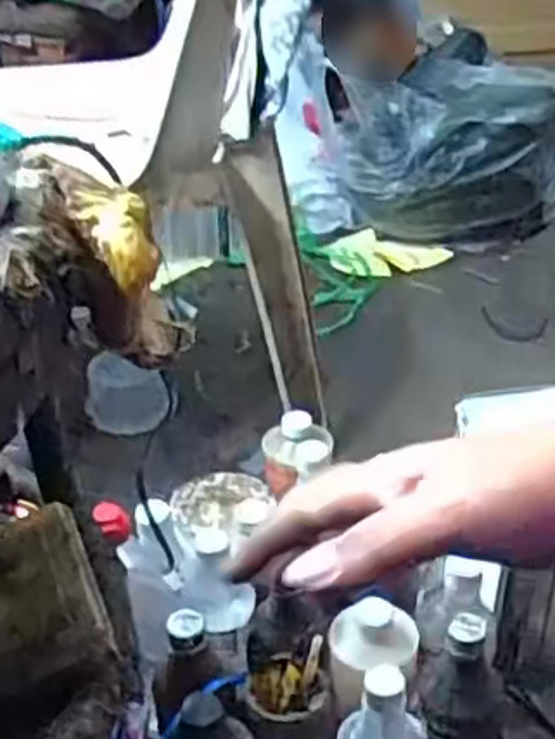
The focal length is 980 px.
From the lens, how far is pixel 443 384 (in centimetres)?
133.4

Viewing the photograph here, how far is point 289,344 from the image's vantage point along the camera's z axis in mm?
1080

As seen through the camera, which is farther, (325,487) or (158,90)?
(158,90)

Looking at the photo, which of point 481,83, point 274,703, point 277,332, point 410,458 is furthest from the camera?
point 481,83

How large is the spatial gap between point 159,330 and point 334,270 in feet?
3.398

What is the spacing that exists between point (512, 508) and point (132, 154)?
82.5 centimetres

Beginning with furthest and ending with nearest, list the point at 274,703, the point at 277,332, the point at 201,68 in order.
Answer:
the point at 277,332
the point at 201,68
the point at 274,703

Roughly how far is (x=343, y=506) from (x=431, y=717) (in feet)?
1.480

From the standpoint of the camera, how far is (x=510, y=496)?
0.326 metres

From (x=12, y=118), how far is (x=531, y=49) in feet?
3.348

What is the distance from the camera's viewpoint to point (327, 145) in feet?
5.381

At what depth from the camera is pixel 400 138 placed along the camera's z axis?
1.525 meters

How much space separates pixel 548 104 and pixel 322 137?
361 millimetres

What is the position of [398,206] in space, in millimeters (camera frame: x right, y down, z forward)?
(192, -254, 1565)

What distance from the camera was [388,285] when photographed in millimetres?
1495

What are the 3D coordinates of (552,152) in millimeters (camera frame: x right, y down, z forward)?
(443, -346, 1596)

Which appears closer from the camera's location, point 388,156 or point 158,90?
point 158,90

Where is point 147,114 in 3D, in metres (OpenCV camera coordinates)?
(-0.136, -0.267, 1.071)

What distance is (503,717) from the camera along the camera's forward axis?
0.858m

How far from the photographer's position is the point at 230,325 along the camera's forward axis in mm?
1423

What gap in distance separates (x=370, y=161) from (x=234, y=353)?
0.385m

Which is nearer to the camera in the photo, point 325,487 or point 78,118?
point 325,487

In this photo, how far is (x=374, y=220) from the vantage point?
1.585m
